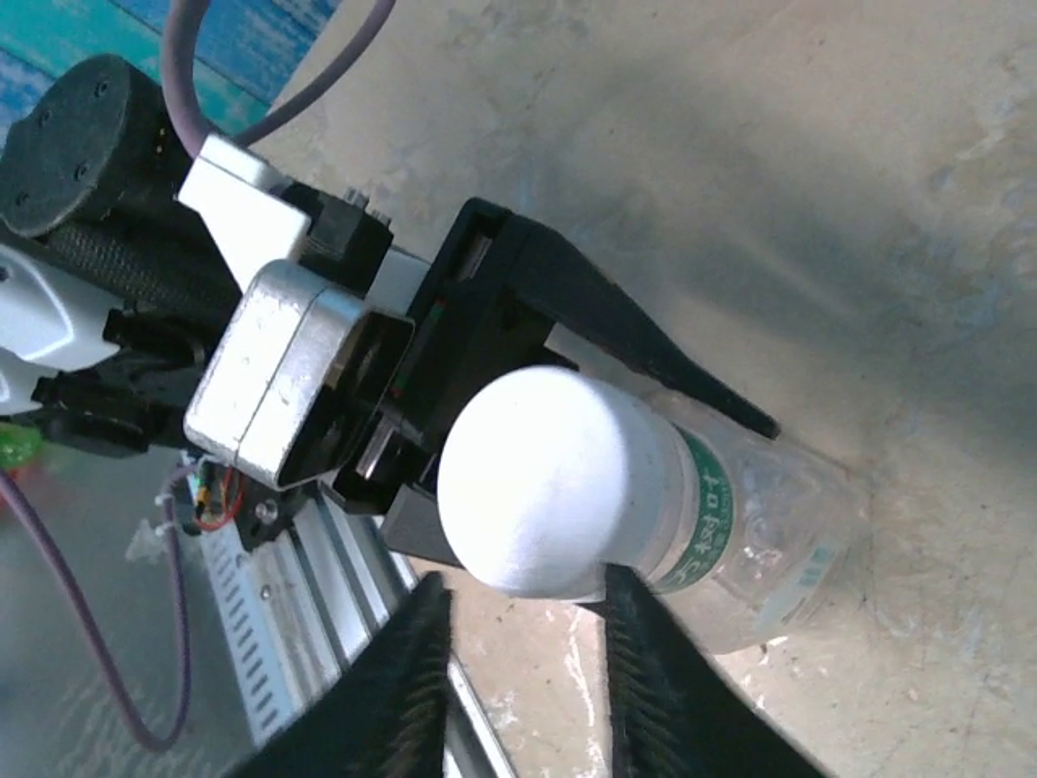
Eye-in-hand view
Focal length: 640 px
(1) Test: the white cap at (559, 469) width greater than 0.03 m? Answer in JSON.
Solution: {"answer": true}
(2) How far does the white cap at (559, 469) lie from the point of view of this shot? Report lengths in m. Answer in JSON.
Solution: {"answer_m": 0.102}
